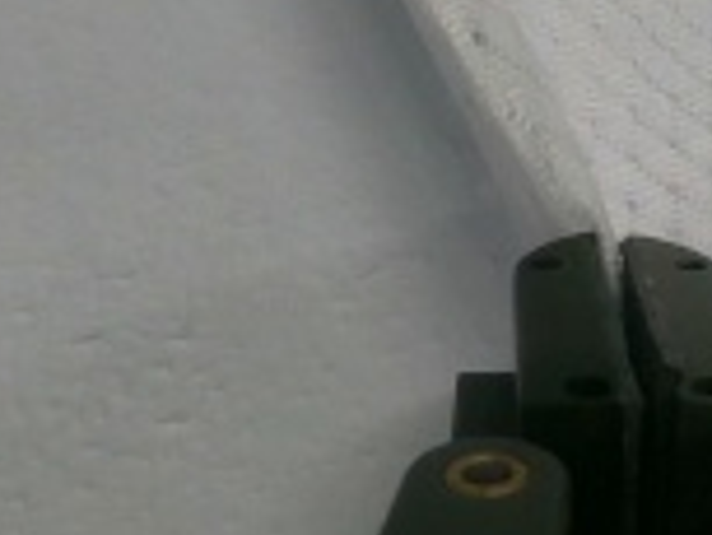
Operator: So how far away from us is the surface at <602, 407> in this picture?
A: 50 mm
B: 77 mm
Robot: B: 77 mm
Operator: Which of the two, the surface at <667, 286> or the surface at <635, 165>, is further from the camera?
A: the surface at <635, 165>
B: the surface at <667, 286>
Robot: A: the surface at <635, 165>
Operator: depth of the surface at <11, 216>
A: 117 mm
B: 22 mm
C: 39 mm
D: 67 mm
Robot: A: 117 mm
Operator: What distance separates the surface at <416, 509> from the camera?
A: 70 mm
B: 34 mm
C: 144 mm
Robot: A: 70 mm
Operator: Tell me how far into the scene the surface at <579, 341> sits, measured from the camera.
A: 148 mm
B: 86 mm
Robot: B: 86 mm
